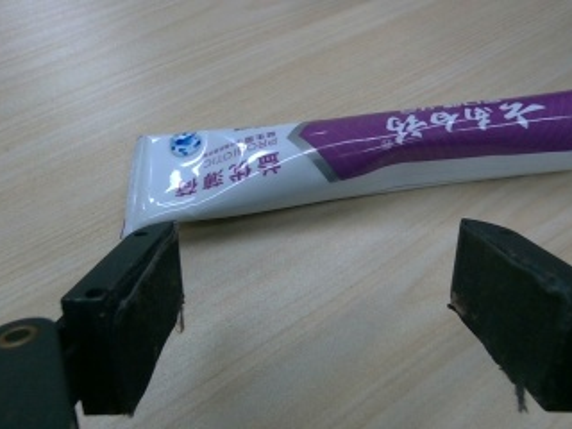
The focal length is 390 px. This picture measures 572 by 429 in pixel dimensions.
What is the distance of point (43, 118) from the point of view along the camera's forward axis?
175 mm

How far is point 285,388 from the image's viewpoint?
0.118 m

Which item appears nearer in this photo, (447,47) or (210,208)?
(210,208)

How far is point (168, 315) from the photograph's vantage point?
89 mm

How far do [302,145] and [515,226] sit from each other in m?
0.087

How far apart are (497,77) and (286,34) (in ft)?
0.357

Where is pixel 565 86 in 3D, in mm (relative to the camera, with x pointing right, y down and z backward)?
(136, -62, -186)

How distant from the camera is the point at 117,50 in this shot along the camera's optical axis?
20.0cm

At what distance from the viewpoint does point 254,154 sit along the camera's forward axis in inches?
5.47

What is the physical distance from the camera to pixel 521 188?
0.508 feet

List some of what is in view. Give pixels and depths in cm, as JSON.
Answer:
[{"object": "brass-coloured rivet", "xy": [16, 336], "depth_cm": 6.3}]

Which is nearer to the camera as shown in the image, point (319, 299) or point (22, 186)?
point (319, 299)

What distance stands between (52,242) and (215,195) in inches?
2.53

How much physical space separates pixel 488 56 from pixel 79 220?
0.207 metres

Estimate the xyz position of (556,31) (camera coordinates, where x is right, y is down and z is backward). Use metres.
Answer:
(0.147, -0.099, -0.208)

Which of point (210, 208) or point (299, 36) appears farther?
point (299, 36)

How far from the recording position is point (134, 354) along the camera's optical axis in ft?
0.232

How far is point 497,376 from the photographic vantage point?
0.119 metres
